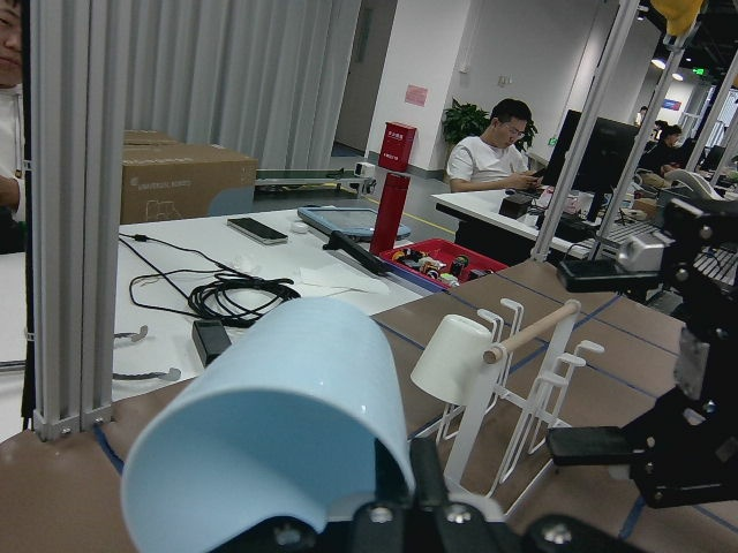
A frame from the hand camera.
the point at (354, 351) distance from viewpoint:
16.1 centimeters
the point at (382, 378) camera depth:
15.8 centimeters
the point at (354, 351) ↔ the point at (676, 477) distance:
19.1 centimeters
